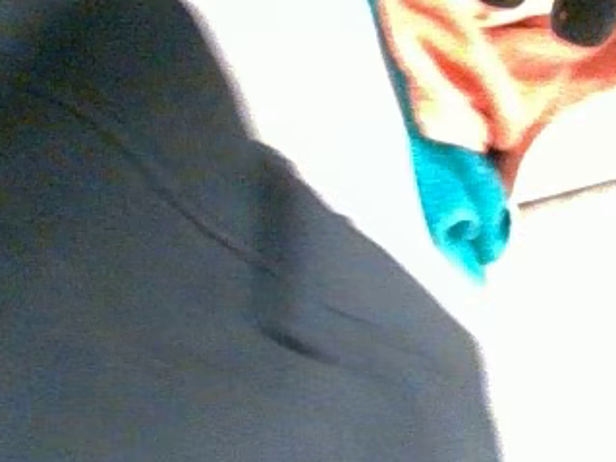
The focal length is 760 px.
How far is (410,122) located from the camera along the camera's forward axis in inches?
20.49

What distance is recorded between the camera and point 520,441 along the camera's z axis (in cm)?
64.7

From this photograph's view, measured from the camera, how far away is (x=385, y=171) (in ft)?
1.557

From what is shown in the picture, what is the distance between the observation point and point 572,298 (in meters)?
0.786

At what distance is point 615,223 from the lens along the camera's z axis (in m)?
0.827

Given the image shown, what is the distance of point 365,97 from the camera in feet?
1.564

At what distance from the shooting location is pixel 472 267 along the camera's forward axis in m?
0.557

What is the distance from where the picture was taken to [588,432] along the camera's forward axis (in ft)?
2.243

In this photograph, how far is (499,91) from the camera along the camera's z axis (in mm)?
527
